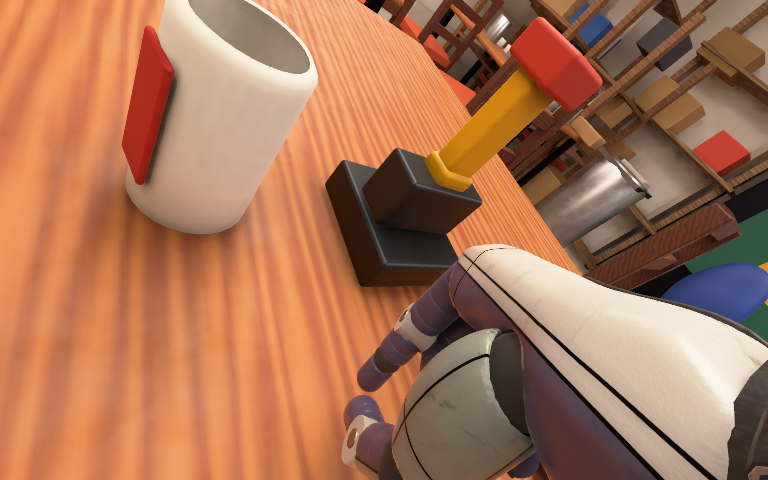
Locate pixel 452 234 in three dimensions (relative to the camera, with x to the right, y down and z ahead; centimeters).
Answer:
(8.2, -0.7, 41.4)

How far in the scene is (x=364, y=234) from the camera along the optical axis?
26.7 centimetres

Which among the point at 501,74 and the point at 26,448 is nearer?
the point at 26,448

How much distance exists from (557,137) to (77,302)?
2892mm

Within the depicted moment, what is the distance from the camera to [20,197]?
0.167m

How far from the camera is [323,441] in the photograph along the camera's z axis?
18.6cm

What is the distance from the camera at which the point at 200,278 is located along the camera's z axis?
198 millimetres

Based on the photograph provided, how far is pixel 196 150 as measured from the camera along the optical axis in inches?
6.57

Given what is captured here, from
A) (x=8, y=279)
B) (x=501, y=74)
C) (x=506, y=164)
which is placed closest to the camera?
(x=8, y=279)

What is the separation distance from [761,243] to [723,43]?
61.48 inches

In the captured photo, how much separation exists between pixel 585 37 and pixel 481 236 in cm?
309.2

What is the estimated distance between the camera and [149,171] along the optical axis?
0.181 meters

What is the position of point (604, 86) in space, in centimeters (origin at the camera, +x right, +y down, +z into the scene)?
(161.8, -112.7, 253.4)

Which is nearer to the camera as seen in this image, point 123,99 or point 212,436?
point 212,436

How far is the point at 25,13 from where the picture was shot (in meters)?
0.231

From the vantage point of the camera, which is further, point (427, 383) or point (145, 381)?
point (145, 381)

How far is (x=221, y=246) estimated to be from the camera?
0.714 ft

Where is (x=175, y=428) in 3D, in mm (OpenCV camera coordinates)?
(-92, 83, 152)

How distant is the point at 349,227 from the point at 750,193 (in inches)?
131.17

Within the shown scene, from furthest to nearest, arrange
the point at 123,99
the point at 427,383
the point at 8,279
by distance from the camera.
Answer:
the point at 123,99, the point at 8,279, the point at 427,383

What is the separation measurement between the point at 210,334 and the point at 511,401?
0.163 metres

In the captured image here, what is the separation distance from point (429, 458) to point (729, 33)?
3.979 m

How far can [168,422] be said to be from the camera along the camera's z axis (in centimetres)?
15.1
